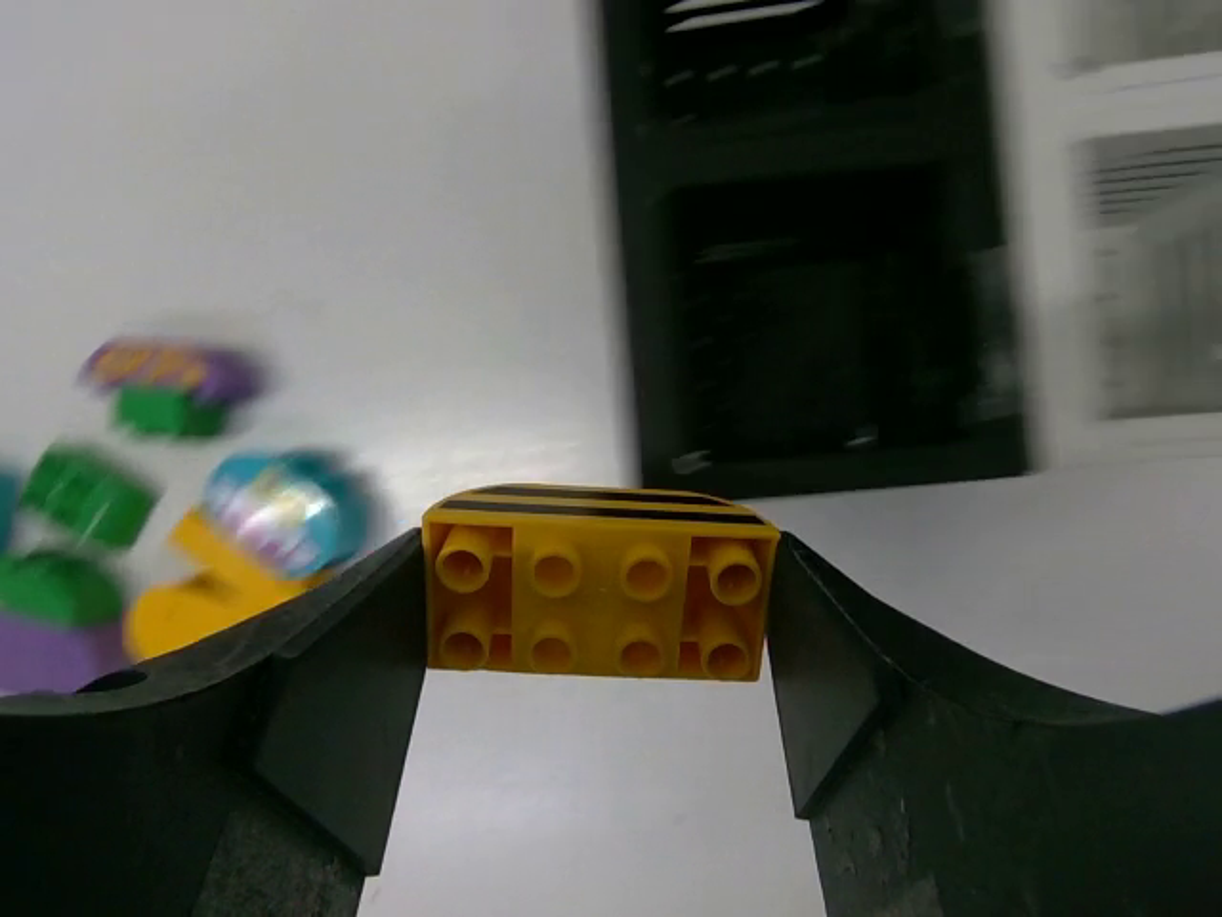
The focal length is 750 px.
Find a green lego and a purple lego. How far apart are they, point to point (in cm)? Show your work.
Green lego: pixel (86, 495), depth ≈ 33.4 cm
Purple lego: pixel (214, 373), depth ≈ 31.7 cm
Gap in the image plane ≈ 8.6 cm
Depth gap = 33.4 - 31.7 = 1.7 cm
Distance = √(gap in the image plane² + depth gap²) = √(8.6² + 1.7²) = 8.8 cm
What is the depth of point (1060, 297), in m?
0.20
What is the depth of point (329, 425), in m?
0.34
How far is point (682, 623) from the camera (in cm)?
13.5
